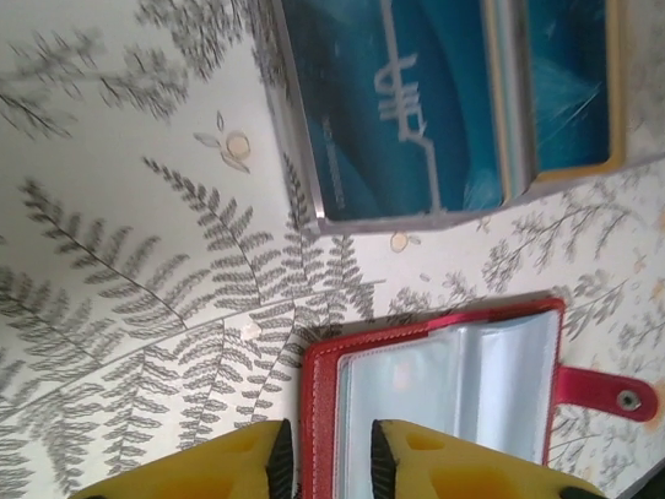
(1) Which is at less depth: point (322, 397) or the card holder at (443, 388)?
Solution: Pretty sure it's point (322, 397).
(2) Could you tell me how far apart point (176, 12) and the card holder at (443, 388) really are?
Solution: I get 0.161 m.
(3) closest to cam between point (176, 12) and point (567, 302)?
Solution: It's point (176, 12).
